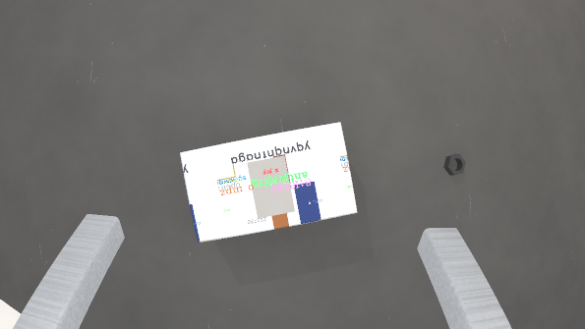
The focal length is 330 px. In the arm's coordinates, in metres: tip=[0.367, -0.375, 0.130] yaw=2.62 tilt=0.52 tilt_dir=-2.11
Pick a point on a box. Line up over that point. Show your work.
Box: at (268, 182)
Going straight down, the gripper lands at: (271, 202)
Gap right in the picture ~ -0.002 m
Gap up in the picture ~ 0.013 m
Picture right, in the arm's axes = (cos(yaw), sin(yaw)) = (cos(2.62), sin(2.62)) = (-0.867, 0.498)
Picture up, in the arm's axes = (-sin(yaw), cos(yaw)) = (-0.498, -0.867)
Move = gap right * picture right + gap up * picture up = -0.002 * (-0.867, 0.498) + 0.013 * (-0.498, -0.867) = (-0.005, -0.012) m
New position = tip + move = (0.367, -0.375) + (-0.005, -0.012) = (0.362, -0.387) m
Length of the move = sqrt((-0.005)**2 + (-0.012)**2) = 0.013 m
Lined up before moving (within 0.02 m)? 0.013 < 0.02, so yes
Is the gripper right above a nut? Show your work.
Nut: at (459, 164)
Going straight down, the gripper lands at: (271, 202)
Gap right in the picture ~ 0.158 m
Gap up in the picture ~ 0.032 m
Picture right, in the arm's axes = (cos(yaw), sin(yaw)) = (cos(2.62), sin(2.62)) = (-0.867, 0.498)
Picture up, in the arm's axes = (-sin(yaw), cos(yaw)) = (-0.498, -0.867)
Move = gap right * picture right + gap up * picture up = 0.158 * (-0.867, 0.498) + 0.032 * (-0.498, -0.867) = (-0.153, 0.051) m
New position = tip + move = (0.367, -0.375) + (-0.153, 0.051) = (0.214, -0.324) m
Length of the move = sqrt((-0.153)**2 + 0.051**2) = 0.161 m
Lined up (within 0.02 m)? 0.161 >= 0.02, so no
